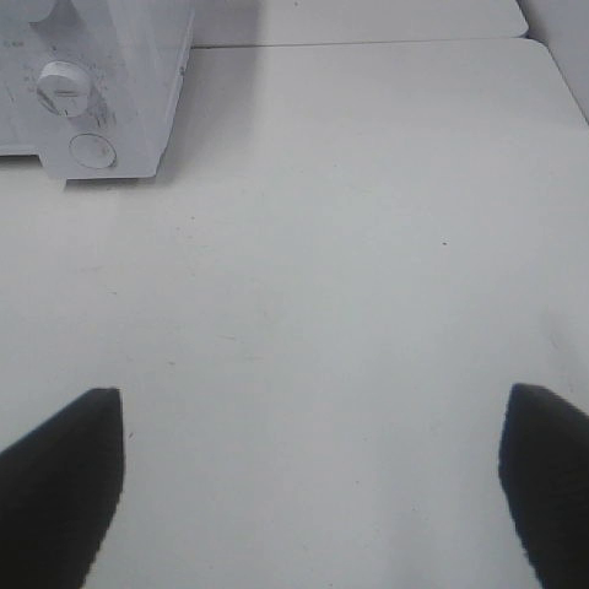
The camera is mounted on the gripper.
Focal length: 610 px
To grasp the round button near (93, 152), what opening width is needed? Answer: around 3.6 cm
Find the depth of the round button near (93, 152). Answer: around 50.5 cm
